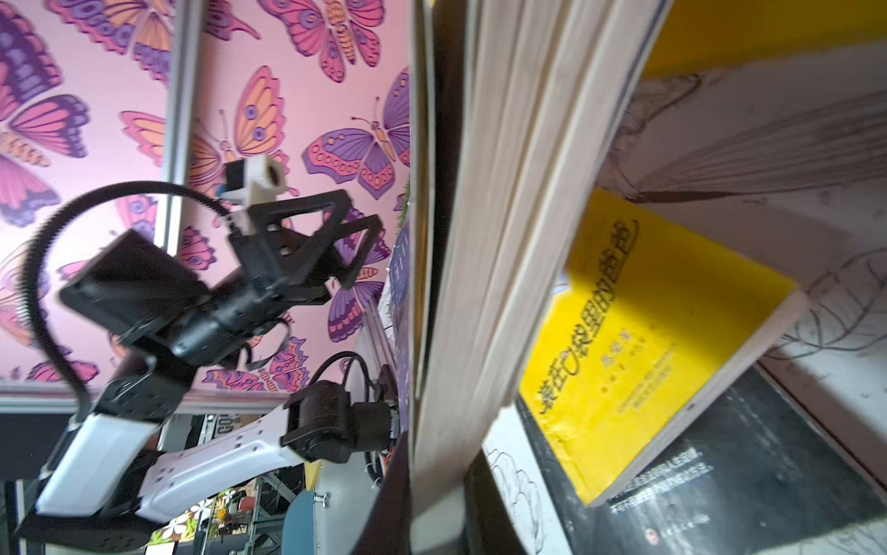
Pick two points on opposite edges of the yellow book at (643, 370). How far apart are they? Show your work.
Real size ~ 14.4 cm
Opposite edges: (583, 500), (705, 238)
Size in the image = sqrt((705 - 583)**2 + (500 - 238)**2) = 289 px
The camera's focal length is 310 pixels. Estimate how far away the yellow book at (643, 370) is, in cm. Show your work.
Depth = focal length * real size / size in the image = 310 * 14.4 / 289 = 15.4 cm
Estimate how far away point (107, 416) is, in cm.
28.4
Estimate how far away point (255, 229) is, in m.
0.238
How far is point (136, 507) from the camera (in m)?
0.371
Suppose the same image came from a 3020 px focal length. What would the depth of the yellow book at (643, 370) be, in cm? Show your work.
Depth = focal length * real size / size in the image = 3020 * 14.4 / 289 = 150.5 cm
